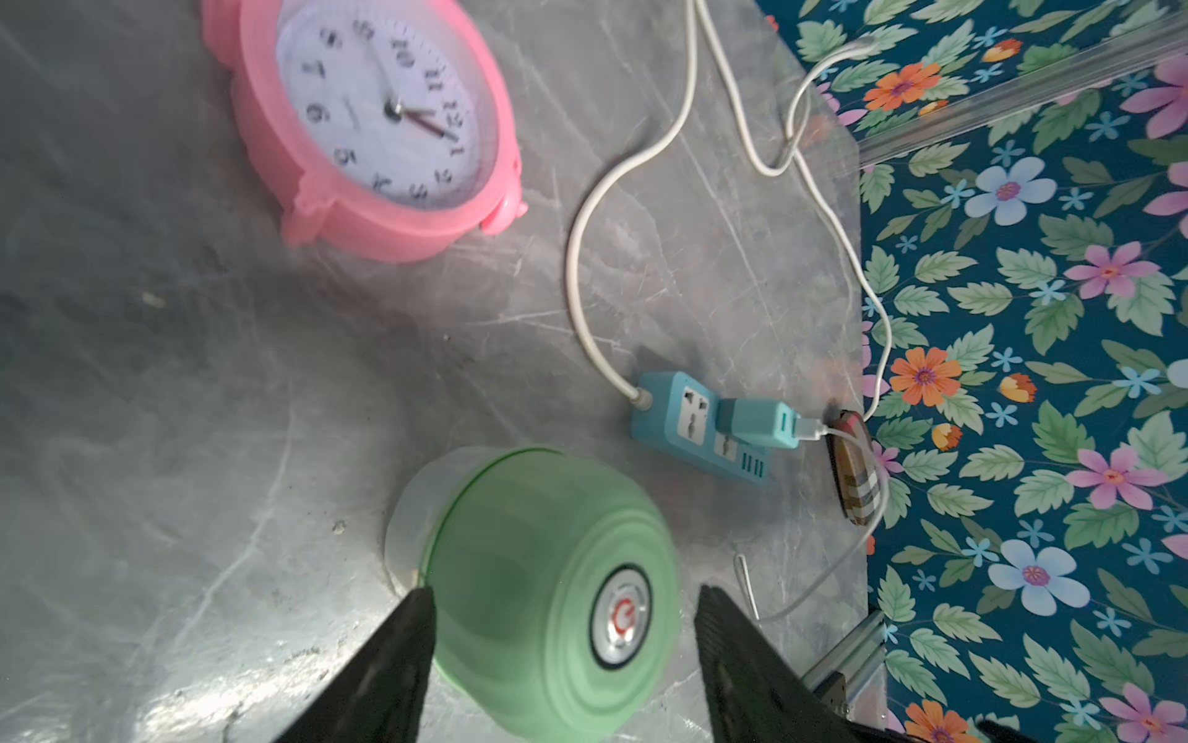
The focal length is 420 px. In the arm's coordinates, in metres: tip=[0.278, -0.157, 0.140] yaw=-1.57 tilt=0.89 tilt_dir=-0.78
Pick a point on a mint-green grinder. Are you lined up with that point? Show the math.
Mint-green grinder: pixel (534, 537)
Going straight down, the gripper lands at: (508, 576)
Gap right in the image ≈ 0.007 m
Gap up in the image ≈ 0.009 m
Image right, in the arm's axes = (cos(yaw), sin(yaw)) = (cos(-1.57), sin(-1.57)) = (0.001, -1.000)
Image up, in the arm's axes = (-sin(yaw), cos(yaw)) = (1.000, 0.001)
Move = gap right × image right + gap up × image up = 0.007 × (0.001, -1.000) + 0.009 × (1.000, 0.001) = (0.009, -0.007) m
New position = tip + move = (0.278, -0.157) + (0.009, -0.007) = (0.287, -0.164) m
Distance to move = √(0.009² + (-0.007)²) = 0.011 m
Lined up (within 0.02 m)? 0.011 < 0.02, so yes
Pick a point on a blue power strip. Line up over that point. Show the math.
Blue power strip: pixel (674, 426)
Going straight down, the gripper lands at: (508, 576)
Gap right in the image ≈ 0.175 m
Gap up in the image ≈ 0.038 m
Image right, in the arm's axes = (cos(yaw), sin(yaw)) = (cos(-1.57), sin(-1.57)) = (0.001, -1.000)
Image up, in the arm's axes = (-sin(yaw), cos(yaw)) = (1.000, 0.001)
Move = gap right × image right + gap up × image up = 0.175 × (0.001, -1.000) + 0.038 × (1.000, 0.001) = (0.038, -0.175) m
New position = tip + move = (0.278, -0.157) + (0.038, -0.175) = (0.316, -0.332) m
Distance to move = √(0.038² + (-0.175)²) = 0.179 m
Lined up before the move (within 0.02 m)? 0.179 ≥ 0.02, so no
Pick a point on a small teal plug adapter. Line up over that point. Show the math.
Small teal plug adapter: pixel (761, 421)
Going straight down, the gripper lands at: (508, 576)
Gap right in the image ≈ 0.230 m
Gap up in the image ≈ 0.041 m
Image right, in the arm's axes = (cos(yaw), sin(yaw)) = (cos(-1.57), sin(-1.57)) = (0.001, -1.000)
Image up, in the arm's axes = (-sin(yaw), cos(yaw)) = (1.000, 0.001)
Move = gap right × image right + gap up × image up = 0.230 × (0.001, -1.000) + 0.041 × (1.000, 0.001) = (0.041, -0.230) m
New position = tip + move = (0.278, -0.157) + (0.041, -0.230) = (0.319, -0.387) m
Distance to move = √(0.041² + (-0.230)²) = 0.234 m
Lined up before the move (within 0.02 m)? 0.234 ≥ 0.02, so no
